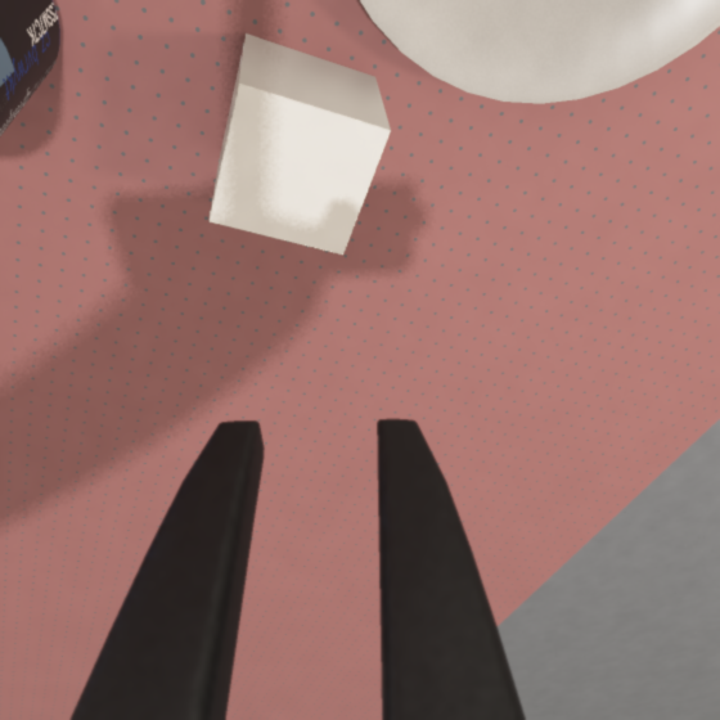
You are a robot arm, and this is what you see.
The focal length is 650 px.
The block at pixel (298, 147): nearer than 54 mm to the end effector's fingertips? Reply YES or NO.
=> NO
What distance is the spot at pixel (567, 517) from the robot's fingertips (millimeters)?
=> 404 mm
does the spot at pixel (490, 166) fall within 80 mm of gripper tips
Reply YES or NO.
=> NO
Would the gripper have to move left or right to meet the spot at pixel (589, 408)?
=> right
